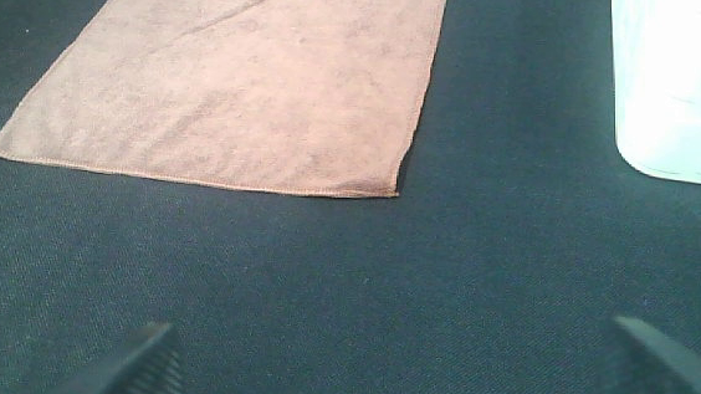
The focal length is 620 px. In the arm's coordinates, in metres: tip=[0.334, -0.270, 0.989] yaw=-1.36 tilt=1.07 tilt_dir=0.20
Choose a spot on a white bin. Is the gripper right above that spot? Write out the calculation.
White bin: at (696, 78)
Spot straight below the gripper: below the picture
Gap right in the picture ≈ 0.198 m
Gap up in the picture ≈ 0.253 m
Picture right, in the arm's axes = (cos(yaw), sin(yaw)) = (cos(-1.36), sin(-1.36)) = (0.209, -0.978)
Picture up, in the arm's axes = (-sin(yaw), cos(yaw)) = (0.978, 0.209)
Move = gap right * picture right + gap up * picture up = 0.198 * (0.209, -0.978) + 0.253 * (0.978, 0.209) = (0.289, -0.141) m
Target = tip + move = (0.334, -0.270) + (0.289, -0.141) = (0.623, -0.411) m
Length of the move = sqrt(0.289^2 + (-0.141)^2) = 0.322 m
Lined up (within 0.02 m)? 0.322 >= 0.02, so no
